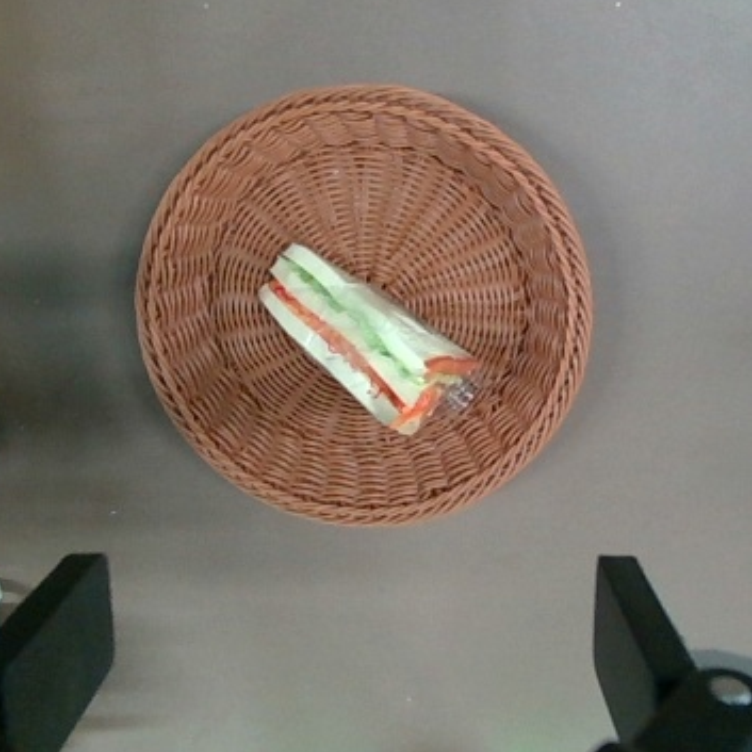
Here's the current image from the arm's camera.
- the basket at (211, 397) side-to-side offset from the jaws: left: 130 mm
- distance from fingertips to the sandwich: 326 mm
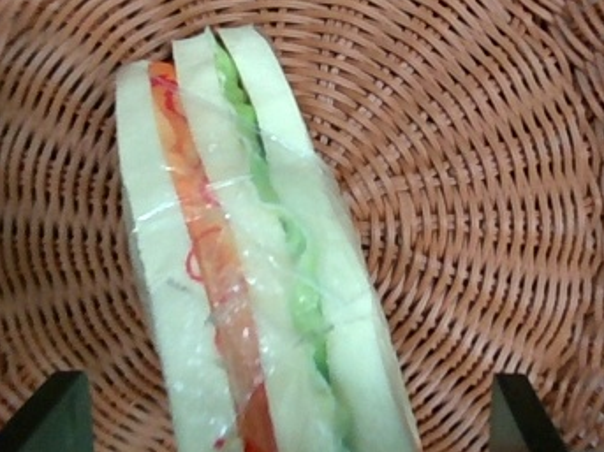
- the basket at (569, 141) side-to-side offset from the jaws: right: 88 mm
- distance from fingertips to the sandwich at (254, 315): 27 mm
